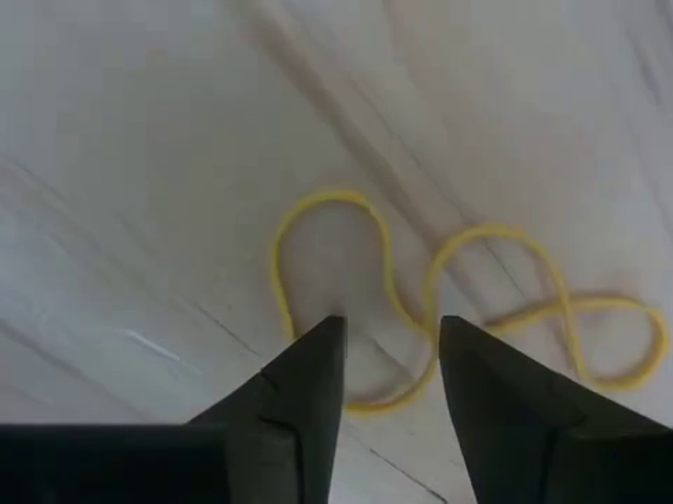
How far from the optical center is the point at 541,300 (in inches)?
4.63

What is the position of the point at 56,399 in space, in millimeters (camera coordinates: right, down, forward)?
(-63, 34, 104)

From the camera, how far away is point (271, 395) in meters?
0.067

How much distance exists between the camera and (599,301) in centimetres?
12.1

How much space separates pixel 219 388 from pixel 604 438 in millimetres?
85

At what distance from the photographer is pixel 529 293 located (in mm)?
116

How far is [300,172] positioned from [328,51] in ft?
0.079

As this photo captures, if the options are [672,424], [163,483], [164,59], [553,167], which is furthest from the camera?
[672,424]

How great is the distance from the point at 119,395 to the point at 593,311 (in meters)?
0.123

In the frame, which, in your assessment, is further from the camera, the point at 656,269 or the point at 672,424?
the point at 672,424

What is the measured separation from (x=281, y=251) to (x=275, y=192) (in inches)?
0.52

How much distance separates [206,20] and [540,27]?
6.6 cm

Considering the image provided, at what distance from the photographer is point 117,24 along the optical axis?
0.080m

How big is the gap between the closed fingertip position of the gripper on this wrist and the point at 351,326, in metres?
0.010

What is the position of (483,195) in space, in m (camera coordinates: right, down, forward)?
(0.034, -0.013, 0.104)

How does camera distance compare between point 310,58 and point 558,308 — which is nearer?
point 310,58

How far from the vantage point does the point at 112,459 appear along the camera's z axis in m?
0.036

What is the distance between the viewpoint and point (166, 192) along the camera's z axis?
0.301 feet

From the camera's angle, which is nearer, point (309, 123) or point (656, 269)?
point (309, 123)

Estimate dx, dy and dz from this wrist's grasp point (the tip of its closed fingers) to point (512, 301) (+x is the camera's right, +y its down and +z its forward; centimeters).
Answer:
(3.2, -0.7, 0.7)

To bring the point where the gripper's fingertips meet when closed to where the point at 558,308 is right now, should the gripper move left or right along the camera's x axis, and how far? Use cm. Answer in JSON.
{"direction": "right", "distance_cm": 4.6}

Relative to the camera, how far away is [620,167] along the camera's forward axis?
0.352ft

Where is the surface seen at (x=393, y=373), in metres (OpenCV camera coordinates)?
(0.015, 0.032, 0.118)

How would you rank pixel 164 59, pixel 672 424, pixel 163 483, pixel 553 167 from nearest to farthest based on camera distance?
pixel 163 483
pixel 164 59
pixel 553 167
pixel 672 424

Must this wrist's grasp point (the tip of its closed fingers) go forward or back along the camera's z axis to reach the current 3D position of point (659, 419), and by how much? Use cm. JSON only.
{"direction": "forward", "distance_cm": 3.5}

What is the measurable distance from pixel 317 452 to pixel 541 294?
2.97 inches

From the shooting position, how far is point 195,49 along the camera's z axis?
0.084m
